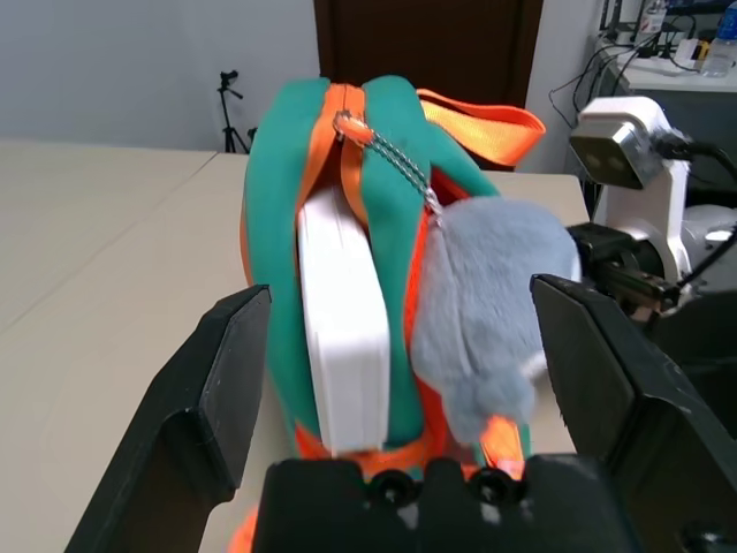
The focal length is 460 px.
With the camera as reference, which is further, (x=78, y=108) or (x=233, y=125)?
(x=233, y=125)

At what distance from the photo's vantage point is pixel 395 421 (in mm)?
219

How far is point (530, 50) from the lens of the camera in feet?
6.883

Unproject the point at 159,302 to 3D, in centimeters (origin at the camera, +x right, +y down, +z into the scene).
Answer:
(-22.3, 2.2, 48.1)

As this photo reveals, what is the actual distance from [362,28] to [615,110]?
86.90 inches

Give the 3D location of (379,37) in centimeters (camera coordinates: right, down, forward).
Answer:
(4.3, -116.6, 216.5)

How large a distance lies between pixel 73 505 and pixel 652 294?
1.264 ft

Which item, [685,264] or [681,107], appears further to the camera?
[681,107]

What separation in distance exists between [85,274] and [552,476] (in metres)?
0.578

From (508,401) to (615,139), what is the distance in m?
0.161

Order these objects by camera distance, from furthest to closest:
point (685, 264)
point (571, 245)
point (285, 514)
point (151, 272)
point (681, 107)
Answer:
point (681, 107)
point (151, 272)
point (685, 264)
point (571, 245)
point (285, 514)

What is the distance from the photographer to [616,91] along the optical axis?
1.483m

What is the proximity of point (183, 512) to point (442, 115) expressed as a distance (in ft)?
0.682

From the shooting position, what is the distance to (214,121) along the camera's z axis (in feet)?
8.296

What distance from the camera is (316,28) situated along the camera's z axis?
2177 mm

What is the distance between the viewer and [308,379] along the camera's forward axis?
219 millimetres

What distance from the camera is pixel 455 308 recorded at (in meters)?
0.187

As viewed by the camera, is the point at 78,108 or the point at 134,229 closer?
the point at 134,229

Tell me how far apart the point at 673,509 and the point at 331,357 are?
0.123 m

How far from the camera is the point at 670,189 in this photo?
9.94 inches

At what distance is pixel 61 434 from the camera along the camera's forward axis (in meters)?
0.351

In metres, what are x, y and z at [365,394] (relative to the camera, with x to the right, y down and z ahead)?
(-0.002, 0.048, 0.192)

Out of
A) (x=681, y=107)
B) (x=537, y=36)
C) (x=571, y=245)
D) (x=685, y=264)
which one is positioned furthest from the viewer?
(x=537, y=36)
